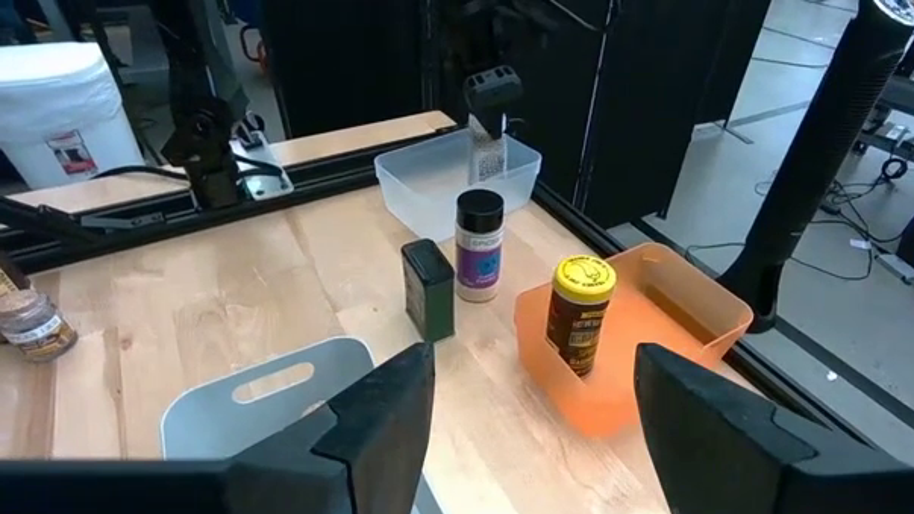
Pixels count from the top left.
Suppose the right side of the image were blacked out. Would the part of the orange bin seen at x=672, y=310 be hidden?
Answer:
yes
Camera's-eye view: which sideways move, left or right, would carry the gripper clear of the yellow-lidded jar seen at x=584, y=279?
Answer:
left
